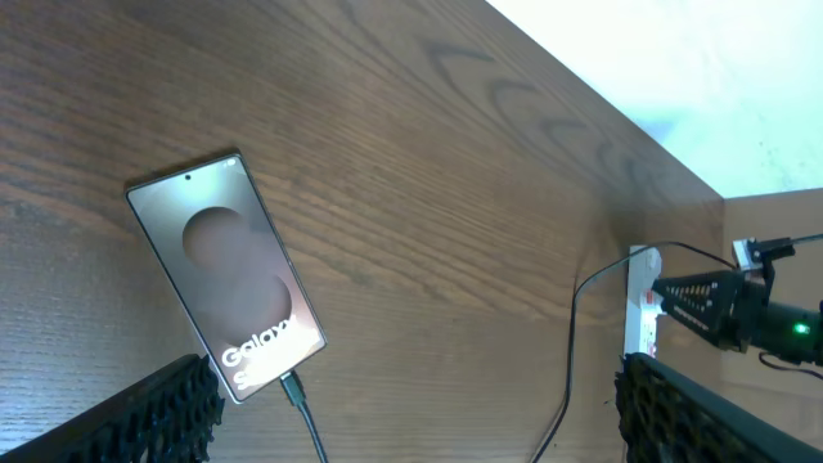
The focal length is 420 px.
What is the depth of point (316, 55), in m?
0.353
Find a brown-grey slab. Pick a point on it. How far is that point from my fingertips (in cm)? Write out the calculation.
Where the fingertips would meet: at (410, 379), depth ≈ 9.5 cm
Brown-grey slab: at (225, 275), depth ≈ 29.2 cm
Forward = object depth - fingertip depth = 29.2 - 9.5 = 19.7 cm
Right of the fingertips ≈ -13.2 cm
Down from the fingertips ≈ -0.3 cm
Total distance = sqrt(forward^2 + right^2 + down^2) = sqrt(19.7^2 + (-13.2)^2 + (-0.3)^2) = 23.7 cm
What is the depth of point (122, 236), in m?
0.264
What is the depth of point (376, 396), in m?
0.371
